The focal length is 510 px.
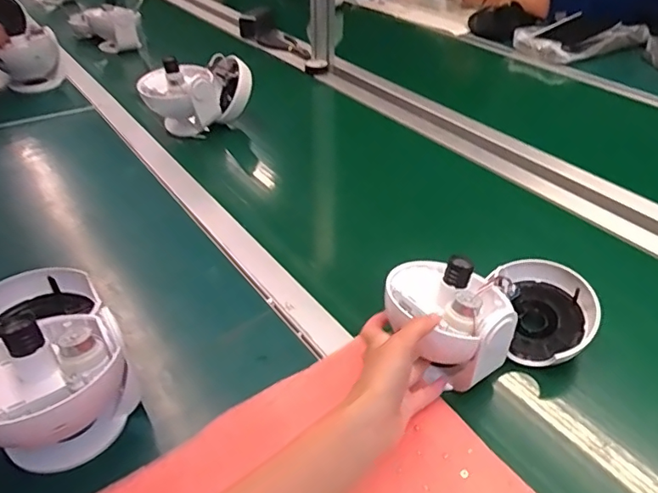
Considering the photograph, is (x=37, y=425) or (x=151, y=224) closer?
(x=37, y=425)

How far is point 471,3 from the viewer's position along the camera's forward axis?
170.4 centimetres

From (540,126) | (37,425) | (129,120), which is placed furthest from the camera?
(540,126)

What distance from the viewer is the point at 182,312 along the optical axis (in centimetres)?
54.3

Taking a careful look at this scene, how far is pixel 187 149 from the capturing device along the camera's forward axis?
0.93 metres

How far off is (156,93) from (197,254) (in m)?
0.38

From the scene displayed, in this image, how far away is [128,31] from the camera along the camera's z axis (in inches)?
47.89

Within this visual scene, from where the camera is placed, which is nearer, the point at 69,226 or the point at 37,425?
the point at 37,425

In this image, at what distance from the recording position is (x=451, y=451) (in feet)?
1.31

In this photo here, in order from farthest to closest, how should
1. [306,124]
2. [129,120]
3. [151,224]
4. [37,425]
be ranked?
1. [306,124]
2. [129,120]
3. [151,224]
4. [37,425]

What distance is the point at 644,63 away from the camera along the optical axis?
1280 millimetres

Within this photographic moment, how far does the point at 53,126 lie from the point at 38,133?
0.04m

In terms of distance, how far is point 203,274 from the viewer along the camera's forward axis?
584 millimetres

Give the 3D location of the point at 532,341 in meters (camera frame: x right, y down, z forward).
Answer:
(0.208, 0.097, 0.500)

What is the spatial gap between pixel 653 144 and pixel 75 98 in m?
1.51

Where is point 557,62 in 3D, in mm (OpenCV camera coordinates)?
(564, -454, 1221)

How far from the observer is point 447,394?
46.4 cm

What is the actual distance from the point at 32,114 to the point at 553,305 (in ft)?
2.99

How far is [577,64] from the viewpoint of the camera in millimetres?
1229

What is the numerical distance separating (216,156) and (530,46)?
2.786ft

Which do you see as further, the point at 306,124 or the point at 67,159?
the point at 306,124

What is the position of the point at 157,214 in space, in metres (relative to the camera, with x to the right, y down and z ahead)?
(-0.217, -0.041, 0.674)

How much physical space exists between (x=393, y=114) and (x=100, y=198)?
52.2 centimetres
